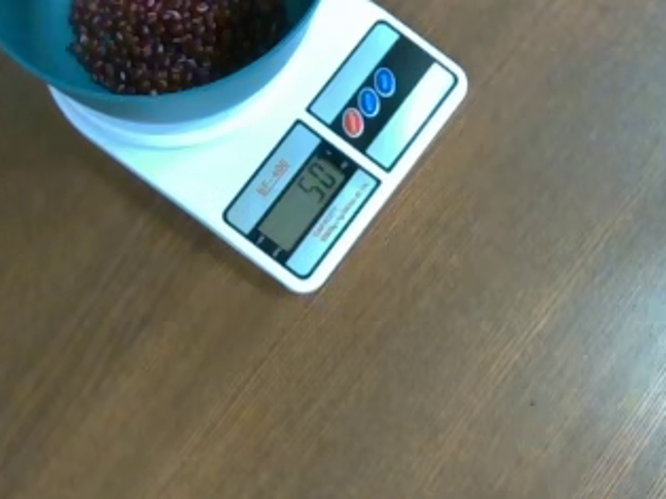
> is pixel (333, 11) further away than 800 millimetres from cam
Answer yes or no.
no
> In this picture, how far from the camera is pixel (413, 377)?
35.9 centimetres
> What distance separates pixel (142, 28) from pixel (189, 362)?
17.4 centimetres
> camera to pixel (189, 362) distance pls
35.5 centimetres
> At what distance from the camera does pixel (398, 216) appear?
38.0 centimetres
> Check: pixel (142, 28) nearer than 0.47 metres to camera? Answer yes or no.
yes
